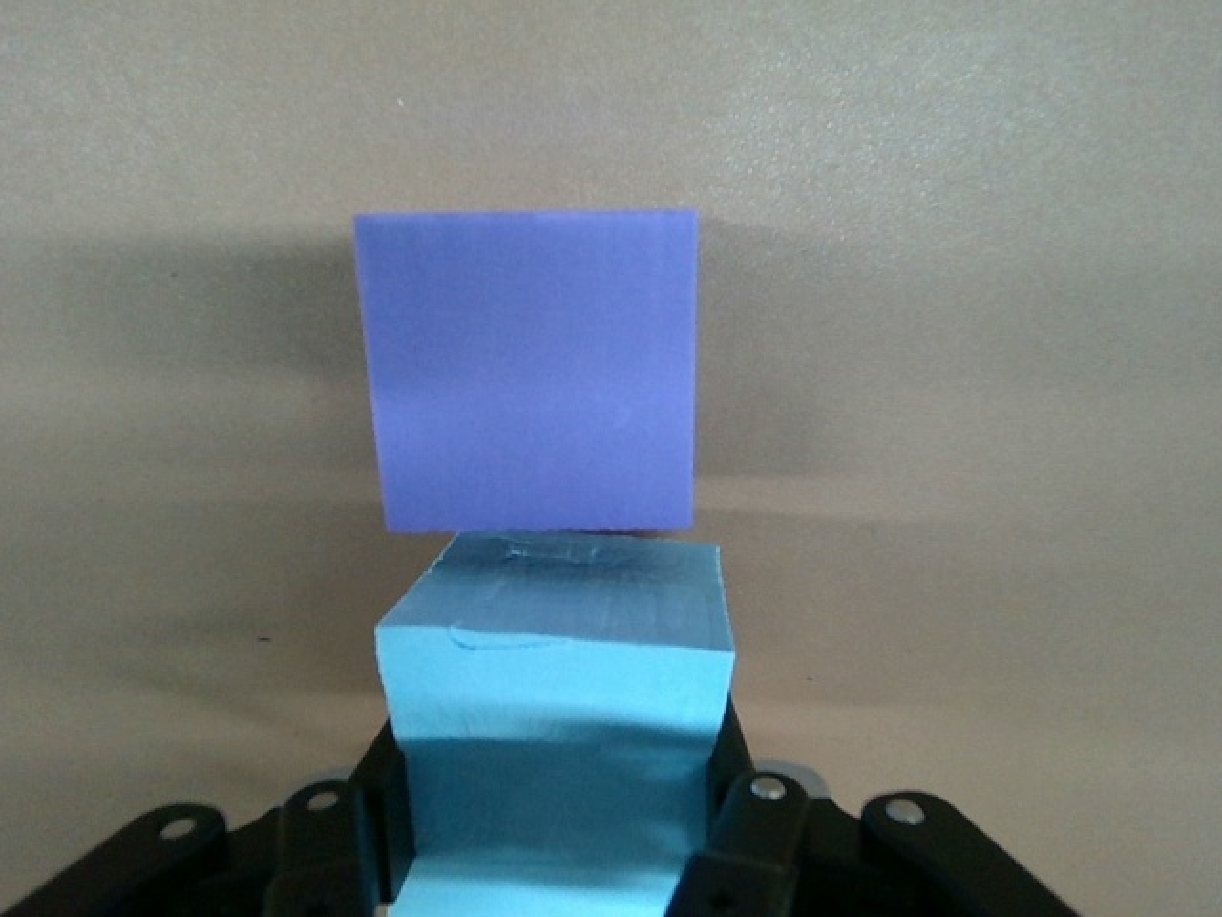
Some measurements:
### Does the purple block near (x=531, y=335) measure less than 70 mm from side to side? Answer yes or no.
yes

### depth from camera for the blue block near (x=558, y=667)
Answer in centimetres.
The camera is 12.9 cm from the blue block near (x=558, y=667).

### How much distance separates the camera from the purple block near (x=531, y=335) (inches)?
Approximately 5.0 in.

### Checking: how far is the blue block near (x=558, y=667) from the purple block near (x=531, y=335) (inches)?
About 2.3 in apart.

